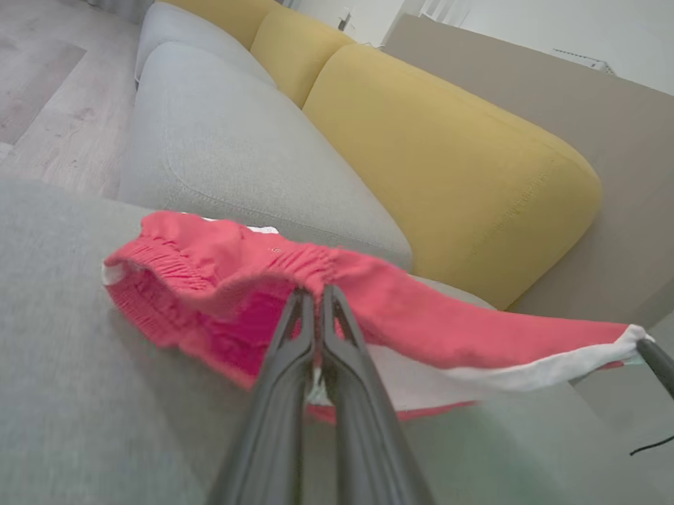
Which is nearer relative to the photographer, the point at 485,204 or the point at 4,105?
the point at 485,204

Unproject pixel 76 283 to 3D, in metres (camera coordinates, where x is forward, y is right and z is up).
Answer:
(0.212, -0.170, -0.020)

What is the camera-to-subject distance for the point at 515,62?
1101mm

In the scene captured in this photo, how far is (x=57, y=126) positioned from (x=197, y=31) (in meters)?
0.857

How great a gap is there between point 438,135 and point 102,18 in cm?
283.8

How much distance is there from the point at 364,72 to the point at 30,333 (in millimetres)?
1268

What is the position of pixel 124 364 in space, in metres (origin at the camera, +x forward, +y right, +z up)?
(0.186, -0.121, -0.064)

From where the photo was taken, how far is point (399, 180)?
940 millimetres

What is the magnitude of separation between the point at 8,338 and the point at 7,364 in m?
0.016

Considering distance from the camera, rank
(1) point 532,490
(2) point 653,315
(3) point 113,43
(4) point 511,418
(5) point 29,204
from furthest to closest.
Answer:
1. (3) point 113,43
2. (2) point 653,315
3. (4) point 511,418
4. (1) point 532,490
5. (5) point 29,204

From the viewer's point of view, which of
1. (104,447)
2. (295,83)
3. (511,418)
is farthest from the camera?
(295,83)

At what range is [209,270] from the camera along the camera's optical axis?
163 mm

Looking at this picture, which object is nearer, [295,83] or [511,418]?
[511,418]

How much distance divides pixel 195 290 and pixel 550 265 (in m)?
0.890

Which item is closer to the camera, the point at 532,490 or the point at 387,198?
the point at 532,490

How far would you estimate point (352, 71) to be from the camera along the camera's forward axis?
50.33 inches

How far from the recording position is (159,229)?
191mm

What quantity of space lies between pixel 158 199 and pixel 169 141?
0.133 m

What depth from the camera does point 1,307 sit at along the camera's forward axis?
174 millimetres

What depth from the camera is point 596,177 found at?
760 mm

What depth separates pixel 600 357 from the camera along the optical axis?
0.761 feet

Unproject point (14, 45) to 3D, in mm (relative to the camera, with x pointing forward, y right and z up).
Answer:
(1324, -1337, 870)

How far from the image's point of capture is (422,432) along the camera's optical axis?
270mm
